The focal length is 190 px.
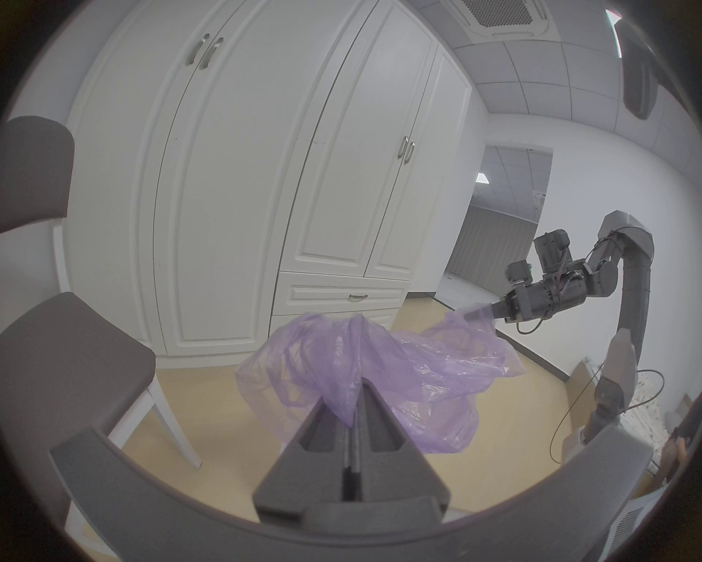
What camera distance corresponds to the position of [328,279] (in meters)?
0.771

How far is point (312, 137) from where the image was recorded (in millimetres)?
496

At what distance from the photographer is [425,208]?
0.935m

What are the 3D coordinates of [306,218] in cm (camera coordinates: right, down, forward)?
(-15.1, -21.3, 61.0)

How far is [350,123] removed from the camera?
534mm

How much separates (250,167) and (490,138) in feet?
10.135

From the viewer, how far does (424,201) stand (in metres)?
0.911

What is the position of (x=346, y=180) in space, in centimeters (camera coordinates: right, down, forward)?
(-1.9, -35.9, 62.8)

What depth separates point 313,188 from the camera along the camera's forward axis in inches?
22.76

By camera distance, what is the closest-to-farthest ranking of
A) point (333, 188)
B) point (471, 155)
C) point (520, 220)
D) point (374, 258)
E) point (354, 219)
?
point (333, 188), point (354, 219), point (374, 258), point (471, 155), point (520, 220)

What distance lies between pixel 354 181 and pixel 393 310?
79.1 centimetres

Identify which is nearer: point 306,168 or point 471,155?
point 306,168

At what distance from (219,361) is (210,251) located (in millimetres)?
459

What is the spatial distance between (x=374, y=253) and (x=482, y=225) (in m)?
6.242

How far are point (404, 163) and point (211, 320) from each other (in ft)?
3.224

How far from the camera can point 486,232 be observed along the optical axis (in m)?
5.171

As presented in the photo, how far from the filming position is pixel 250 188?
0.472m

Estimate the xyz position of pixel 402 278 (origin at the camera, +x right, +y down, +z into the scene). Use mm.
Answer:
(296, -16, 1070)

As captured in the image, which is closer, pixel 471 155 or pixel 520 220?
pixel 471 155

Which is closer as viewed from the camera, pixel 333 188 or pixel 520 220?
pixel 333 188

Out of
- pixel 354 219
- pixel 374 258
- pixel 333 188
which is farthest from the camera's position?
pixel 374 258

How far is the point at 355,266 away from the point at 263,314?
1.404 ft

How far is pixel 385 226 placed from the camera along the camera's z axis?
0.828 meters
